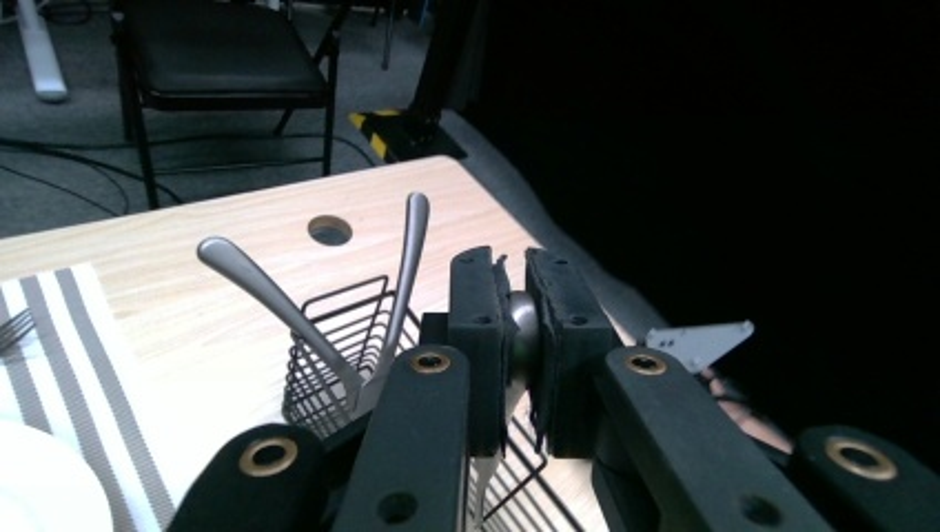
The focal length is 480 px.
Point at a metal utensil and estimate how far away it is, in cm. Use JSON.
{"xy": [220, 253], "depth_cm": 25.9}
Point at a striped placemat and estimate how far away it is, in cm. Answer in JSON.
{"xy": [63, 391], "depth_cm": 34.9}
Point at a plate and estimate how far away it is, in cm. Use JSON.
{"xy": [54, 499], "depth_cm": 28.3}
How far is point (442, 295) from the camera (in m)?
0.533
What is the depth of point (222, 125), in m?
1.569
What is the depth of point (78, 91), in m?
1.484
